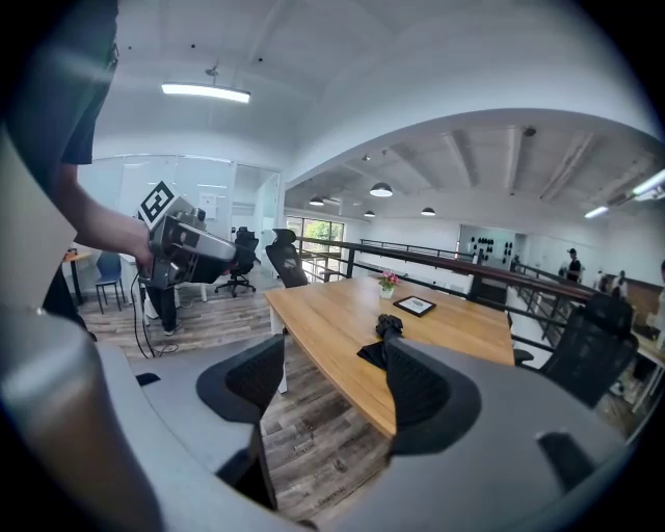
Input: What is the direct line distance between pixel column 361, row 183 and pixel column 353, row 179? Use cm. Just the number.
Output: 41.9
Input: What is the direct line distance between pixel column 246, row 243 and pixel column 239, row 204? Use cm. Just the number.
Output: 113.5
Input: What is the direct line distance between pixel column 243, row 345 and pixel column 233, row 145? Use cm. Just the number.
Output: 371.7
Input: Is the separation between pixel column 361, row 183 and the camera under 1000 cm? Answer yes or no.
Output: Yes
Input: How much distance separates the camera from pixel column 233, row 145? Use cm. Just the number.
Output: 228.1
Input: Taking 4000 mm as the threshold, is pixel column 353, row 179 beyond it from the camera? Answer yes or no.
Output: Yes
